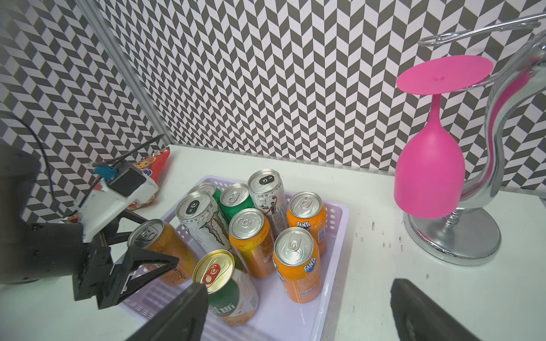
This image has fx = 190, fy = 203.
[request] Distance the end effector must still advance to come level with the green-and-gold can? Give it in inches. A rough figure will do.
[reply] 4 inches
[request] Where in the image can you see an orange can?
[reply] (170, 251)
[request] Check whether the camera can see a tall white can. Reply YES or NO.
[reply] YES
